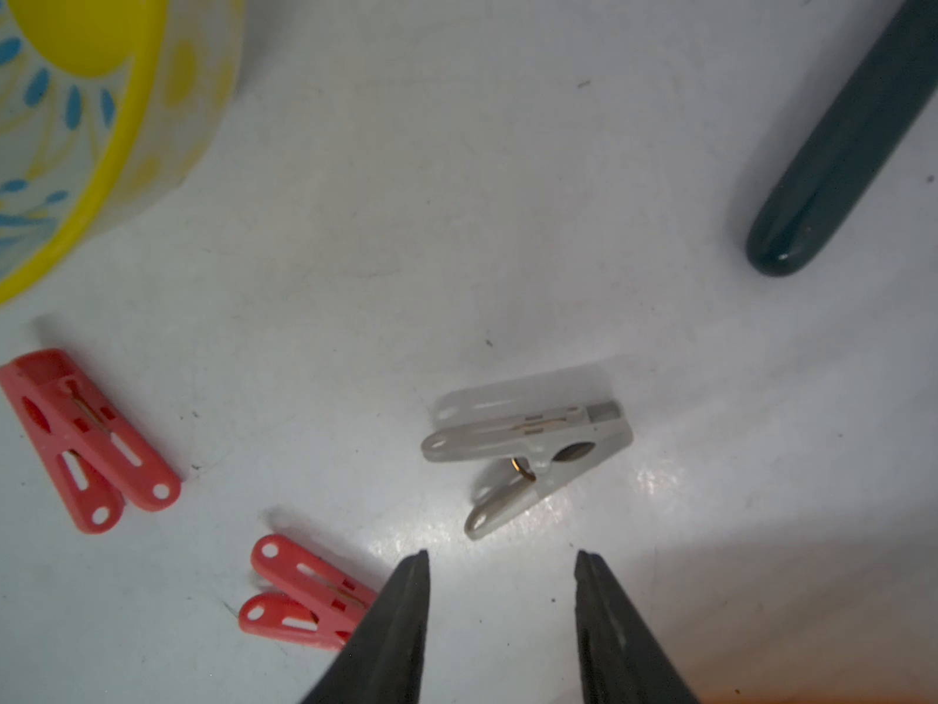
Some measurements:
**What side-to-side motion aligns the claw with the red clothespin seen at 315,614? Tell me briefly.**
66mm to the left, more or less.

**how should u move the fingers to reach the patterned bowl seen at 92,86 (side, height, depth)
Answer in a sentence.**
The move is 99mm to the left, 99mm up and 47mm forward.

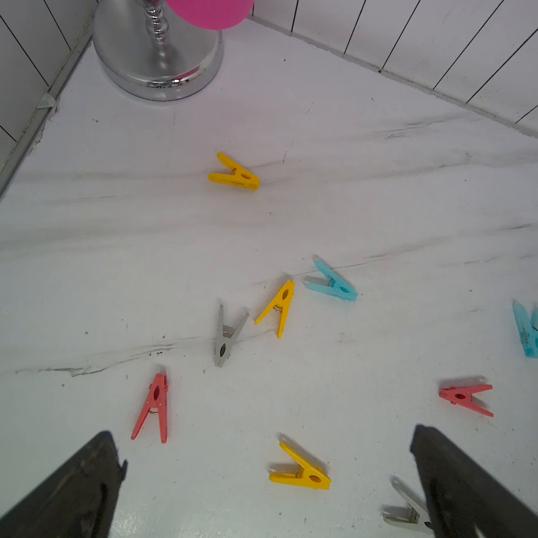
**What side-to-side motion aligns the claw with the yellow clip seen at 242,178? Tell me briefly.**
15mm to the left, more or less.

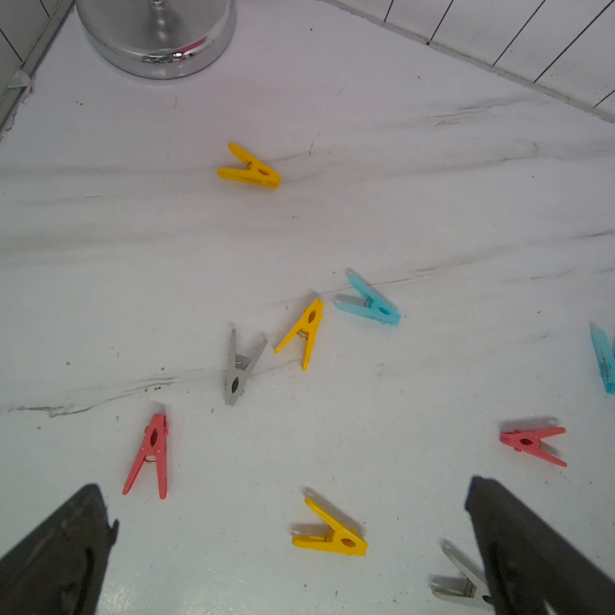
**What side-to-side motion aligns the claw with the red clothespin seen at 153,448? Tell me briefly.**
91mm to the left, more or less.

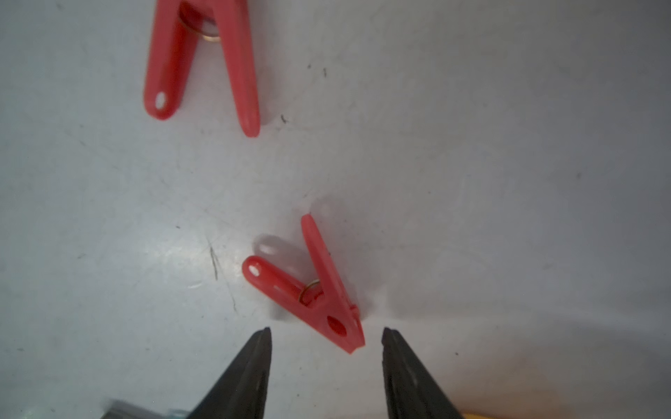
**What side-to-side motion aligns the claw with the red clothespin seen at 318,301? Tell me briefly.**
5mm to the left, more or less.

